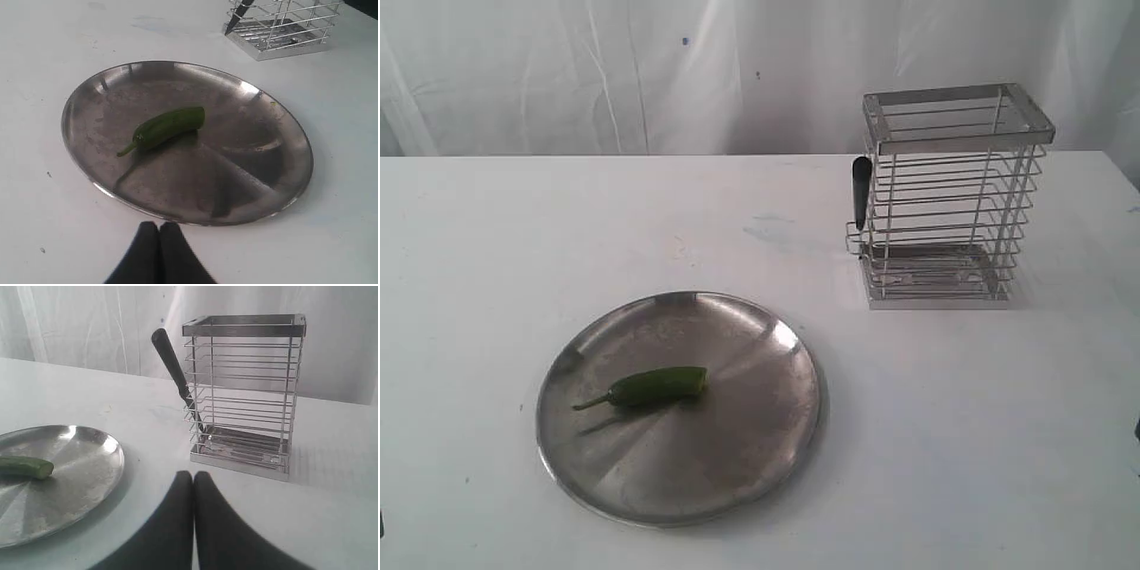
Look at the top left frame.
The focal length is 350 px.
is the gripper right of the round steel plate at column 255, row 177 no
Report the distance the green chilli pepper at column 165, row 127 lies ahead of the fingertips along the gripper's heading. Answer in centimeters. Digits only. 22.7
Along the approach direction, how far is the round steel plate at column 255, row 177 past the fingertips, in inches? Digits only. 8.0
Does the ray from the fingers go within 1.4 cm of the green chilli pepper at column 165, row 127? no
